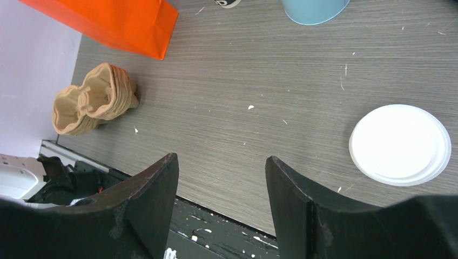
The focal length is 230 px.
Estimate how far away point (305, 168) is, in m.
0.347
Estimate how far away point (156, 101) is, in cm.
50.8
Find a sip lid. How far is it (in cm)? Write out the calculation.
Location: (399, 145)
Endpoints: (390, 184), (410, 105)
Span in the image = √((410 − 390)² + (184 − 105)²) = 81 px
Physical span ≈ 9.2 cm
Depth = focal length × physical span ÷ span in the image = 230 × 9.2 ÷ 81 = 26.1 cm
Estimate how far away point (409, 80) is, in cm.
29.7
